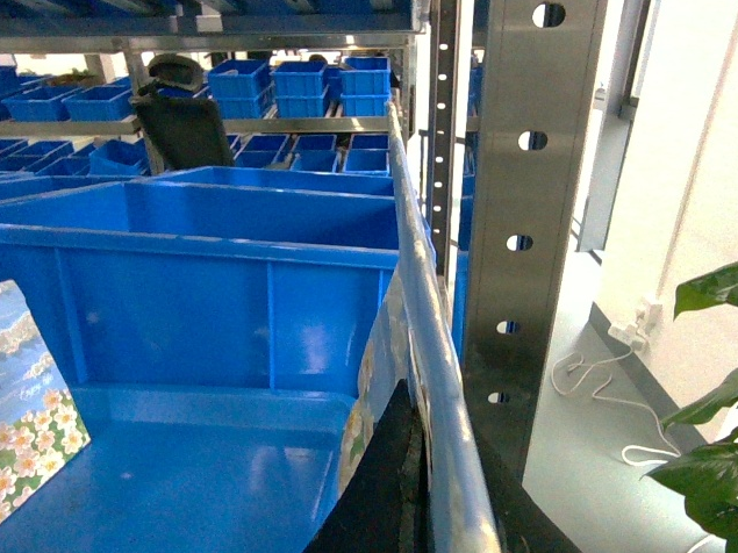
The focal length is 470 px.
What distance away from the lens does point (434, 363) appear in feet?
0.269

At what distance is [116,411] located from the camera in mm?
446

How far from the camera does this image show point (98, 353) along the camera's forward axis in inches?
17.51

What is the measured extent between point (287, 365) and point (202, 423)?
0.099m

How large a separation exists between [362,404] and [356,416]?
13mm

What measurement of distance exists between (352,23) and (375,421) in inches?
35.04

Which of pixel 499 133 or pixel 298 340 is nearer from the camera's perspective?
pixel 499 133

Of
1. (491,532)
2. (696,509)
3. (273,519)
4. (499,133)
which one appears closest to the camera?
(491,532)

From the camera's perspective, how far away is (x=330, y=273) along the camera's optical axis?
0.407 metres

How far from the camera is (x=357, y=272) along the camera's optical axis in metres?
0.406

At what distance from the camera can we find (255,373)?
441mm

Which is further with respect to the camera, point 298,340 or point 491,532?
point 298,340

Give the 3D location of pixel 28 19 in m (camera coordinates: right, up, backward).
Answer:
(-0.643, 0.487, -0.910)

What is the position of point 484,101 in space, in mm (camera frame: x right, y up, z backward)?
(51, 77, -205)

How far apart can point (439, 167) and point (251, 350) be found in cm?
53.7

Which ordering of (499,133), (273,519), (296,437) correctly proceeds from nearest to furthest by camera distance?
(499,133), (273,519), (296,437)

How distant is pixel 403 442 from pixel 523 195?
0.564 ft

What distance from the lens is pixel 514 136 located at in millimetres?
209

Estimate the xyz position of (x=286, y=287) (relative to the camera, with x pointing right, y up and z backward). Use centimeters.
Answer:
(-7.2, -1.0, -41.1)

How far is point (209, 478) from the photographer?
1.236ft

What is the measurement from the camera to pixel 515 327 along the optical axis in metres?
0.252

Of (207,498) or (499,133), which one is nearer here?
(499,133)

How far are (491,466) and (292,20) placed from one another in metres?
0.959
